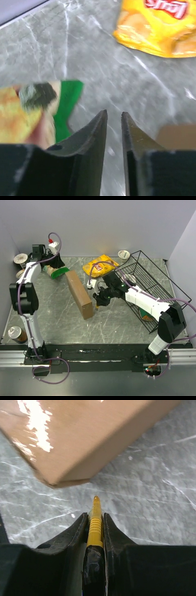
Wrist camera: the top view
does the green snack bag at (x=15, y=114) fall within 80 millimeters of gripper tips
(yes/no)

No

